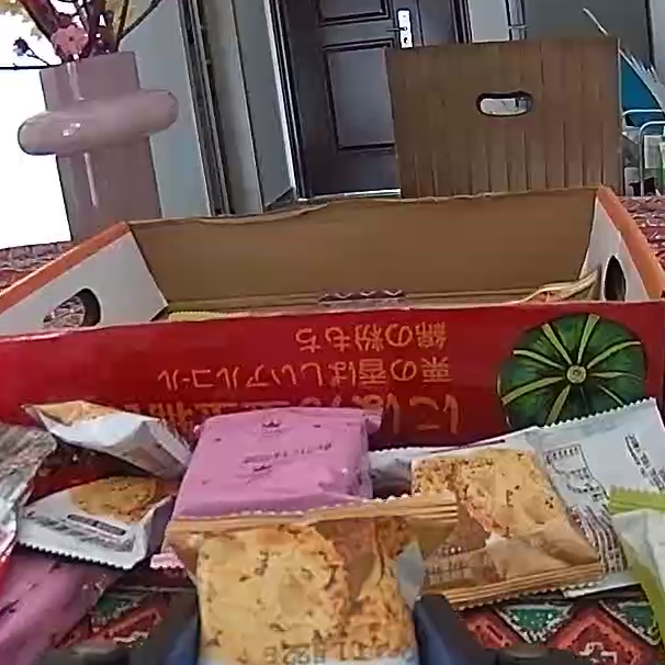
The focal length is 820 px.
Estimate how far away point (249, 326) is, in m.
0.320
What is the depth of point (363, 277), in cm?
53.5
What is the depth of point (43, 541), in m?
0.266
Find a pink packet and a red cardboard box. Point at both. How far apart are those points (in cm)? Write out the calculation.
Pink packet: pixel (282, 459), depth ≈ 27.7 cm
Red cardboard box: pixel (464, 319), depth ≈ 30.0 cm
Offset across the image ≈ 8.4 cm
Depth offset = 30.0 − 27.7 = 2.3 cm
Straight-line distance = √(offset across the image² + depth offset²) = √(8.4² + 2.3²) = 8.7 cm
